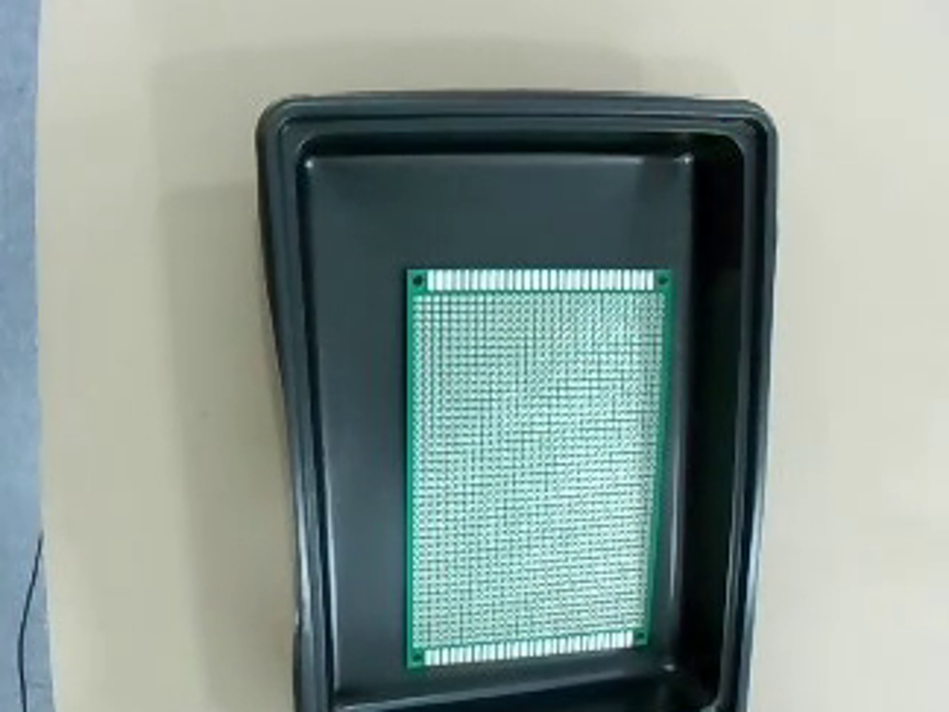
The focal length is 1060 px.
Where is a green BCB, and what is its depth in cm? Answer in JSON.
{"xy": [534, 464], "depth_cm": 30.7}
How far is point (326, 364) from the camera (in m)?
0.287
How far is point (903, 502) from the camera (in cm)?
33.9
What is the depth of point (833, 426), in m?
0.325
